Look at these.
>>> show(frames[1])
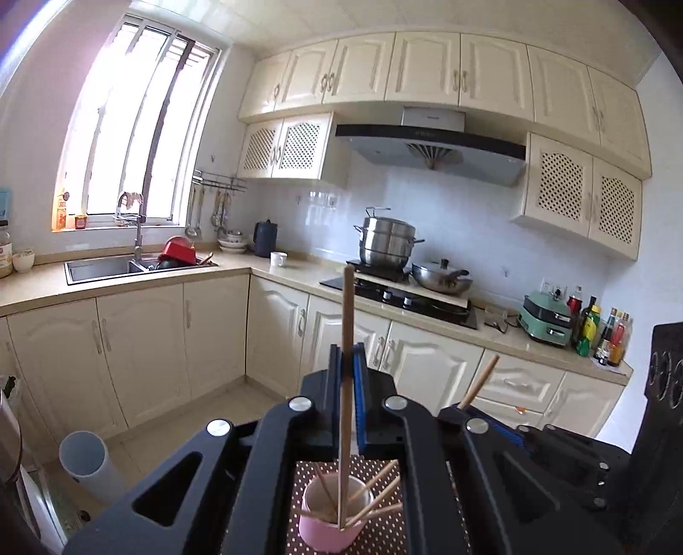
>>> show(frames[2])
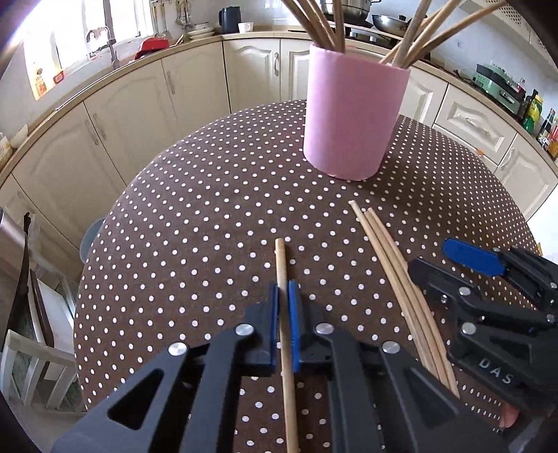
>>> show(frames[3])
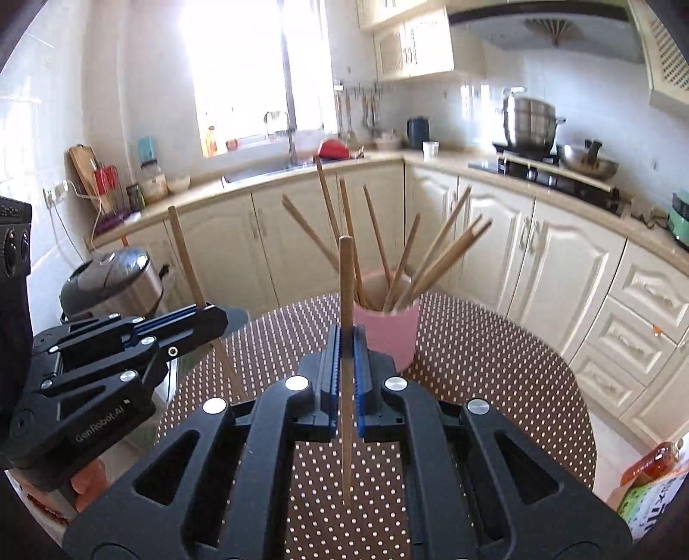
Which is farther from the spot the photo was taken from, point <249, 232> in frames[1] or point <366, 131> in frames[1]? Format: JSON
{"value": "point <249, 232> in frames[1]"}

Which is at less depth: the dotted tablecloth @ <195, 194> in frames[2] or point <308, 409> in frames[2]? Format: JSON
{"value": "point <308, 409> in frames[2]"}

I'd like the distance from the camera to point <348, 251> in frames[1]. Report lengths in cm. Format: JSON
{"value_cm": 175.0}

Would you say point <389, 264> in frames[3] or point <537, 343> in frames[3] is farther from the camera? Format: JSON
{"value": "point <389, 264> in frames[3]"}

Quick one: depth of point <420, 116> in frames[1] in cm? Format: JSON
{"value_cm": 104.9}

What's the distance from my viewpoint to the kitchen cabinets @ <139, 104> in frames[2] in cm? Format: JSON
{"value_cm": 70.5}

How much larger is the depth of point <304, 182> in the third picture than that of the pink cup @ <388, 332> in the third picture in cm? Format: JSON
{"value_cm": 92.2}

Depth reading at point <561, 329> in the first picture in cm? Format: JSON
{"value_cm": 83.0}

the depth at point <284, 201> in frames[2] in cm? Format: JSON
{"value_cm": 16.6}

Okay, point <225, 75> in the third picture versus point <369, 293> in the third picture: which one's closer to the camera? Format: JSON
{"value": "point <369, 293> in the third picture"}

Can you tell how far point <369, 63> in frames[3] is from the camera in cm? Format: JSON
{"value_cm": 157.0}

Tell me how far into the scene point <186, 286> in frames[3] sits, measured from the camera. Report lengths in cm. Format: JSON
{"value_cm": 110.6}

